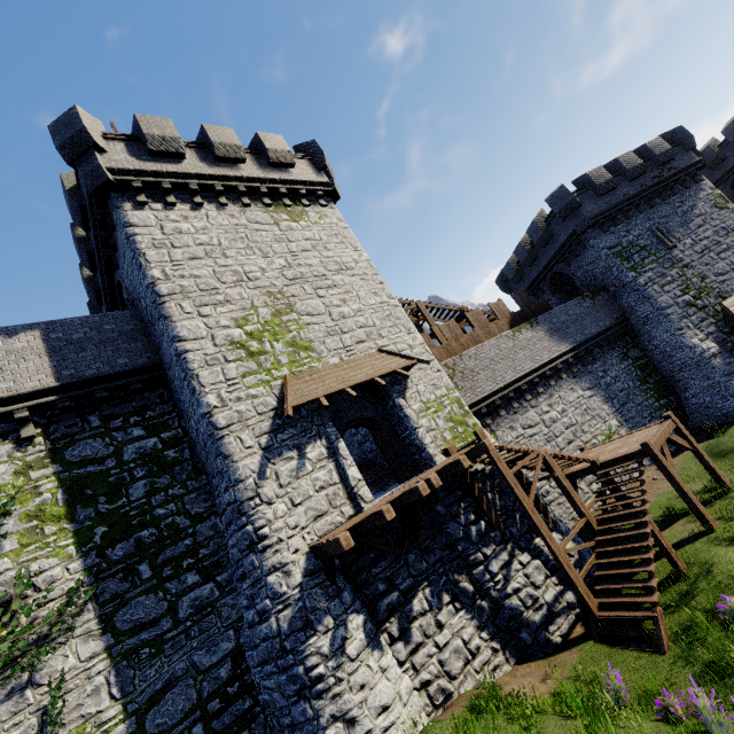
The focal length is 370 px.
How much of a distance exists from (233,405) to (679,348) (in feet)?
80.5

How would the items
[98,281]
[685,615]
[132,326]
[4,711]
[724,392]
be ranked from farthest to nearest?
[724,392] → [98,281] → [132,326] → [685,615] → [4,711]

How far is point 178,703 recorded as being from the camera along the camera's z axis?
31.3 ft

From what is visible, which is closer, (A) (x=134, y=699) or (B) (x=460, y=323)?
(A) (x=134, y=699)

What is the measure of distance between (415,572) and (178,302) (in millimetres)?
11494

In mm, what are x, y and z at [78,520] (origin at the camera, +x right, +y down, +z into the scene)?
(-8277, 4394, 10531)

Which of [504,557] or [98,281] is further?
[98,281]

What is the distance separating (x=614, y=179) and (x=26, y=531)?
33188mm

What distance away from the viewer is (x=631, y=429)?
20.6 m

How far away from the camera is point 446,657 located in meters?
9.99

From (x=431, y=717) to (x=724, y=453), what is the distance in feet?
58.2

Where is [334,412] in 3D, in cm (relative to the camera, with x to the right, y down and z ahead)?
(-120, 167, 1349)

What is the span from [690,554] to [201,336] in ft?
55.2

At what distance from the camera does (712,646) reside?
330 inches

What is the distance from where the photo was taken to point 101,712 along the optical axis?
8914 mm

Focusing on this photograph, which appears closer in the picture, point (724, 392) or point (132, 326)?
point (132, 326)

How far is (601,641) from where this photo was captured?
10.3 metres

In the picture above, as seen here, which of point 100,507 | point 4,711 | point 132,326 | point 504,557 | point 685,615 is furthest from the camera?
point 132,326

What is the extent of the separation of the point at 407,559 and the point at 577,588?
504cm

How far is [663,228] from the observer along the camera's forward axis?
23672 millimetres

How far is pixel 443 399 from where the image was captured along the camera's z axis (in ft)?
49.7

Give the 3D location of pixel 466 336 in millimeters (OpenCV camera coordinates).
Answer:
(5660, -1734, 20938)

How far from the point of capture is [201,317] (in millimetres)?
12180
